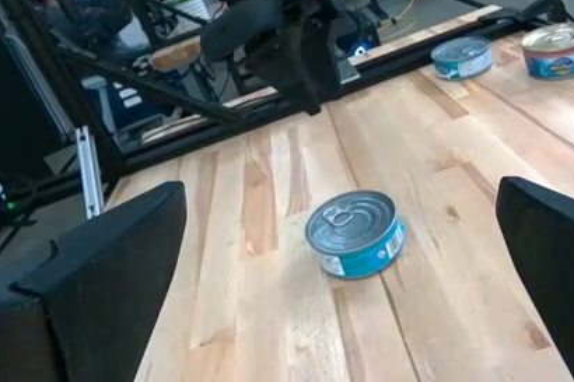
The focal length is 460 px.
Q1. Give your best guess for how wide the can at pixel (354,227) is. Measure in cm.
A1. 7.9

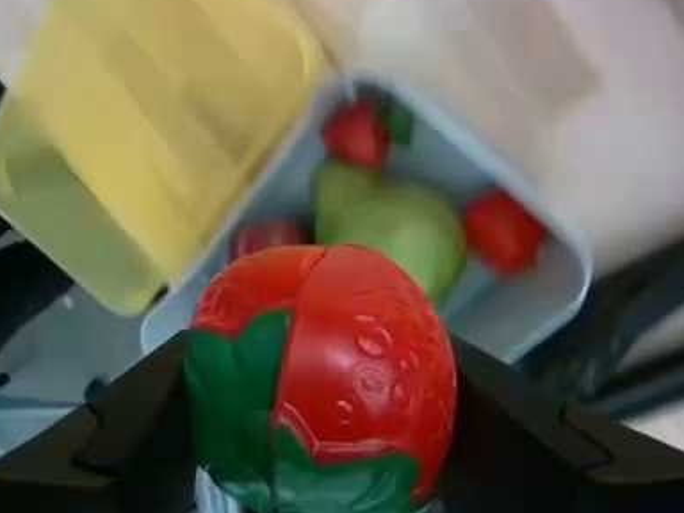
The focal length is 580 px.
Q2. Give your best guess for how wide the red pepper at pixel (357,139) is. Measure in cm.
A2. 2.9

